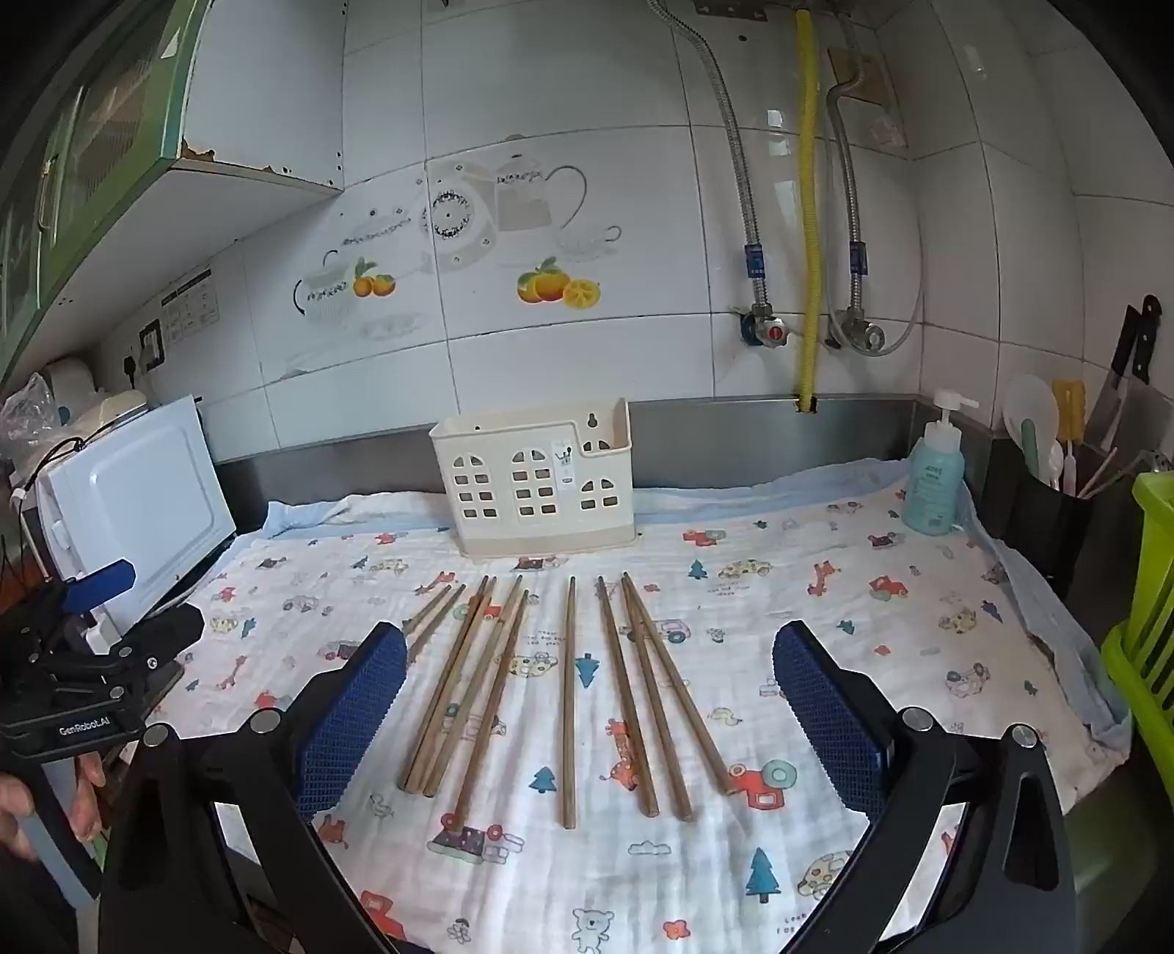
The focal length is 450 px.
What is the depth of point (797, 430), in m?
0.533
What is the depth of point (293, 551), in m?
0.525
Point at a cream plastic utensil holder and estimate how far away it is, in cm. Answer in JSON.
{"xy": [532, 481], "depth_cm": 43.4}
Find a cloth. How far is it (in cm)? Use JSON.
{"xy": [927, 614], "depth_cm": 30.0}
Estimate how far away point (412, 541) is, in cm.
51.9
